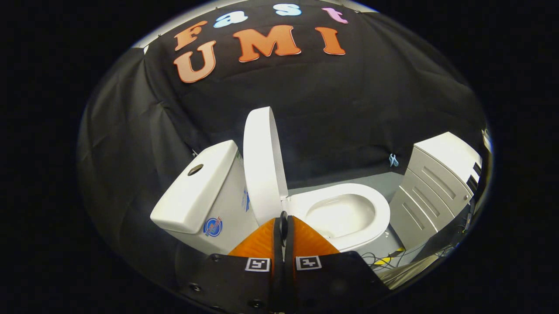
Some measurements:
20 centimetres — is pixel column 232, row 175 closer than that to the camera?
no
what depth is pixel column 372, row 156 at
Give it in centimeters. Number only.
110.0
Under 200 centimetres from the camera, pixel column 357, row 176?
yes
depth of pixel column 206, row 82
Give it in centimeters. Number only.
67.8
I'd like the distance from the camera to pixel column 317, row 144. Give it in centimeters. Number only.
103.5
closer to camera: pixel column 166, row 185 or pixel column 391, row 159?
pixel column 166, row 185
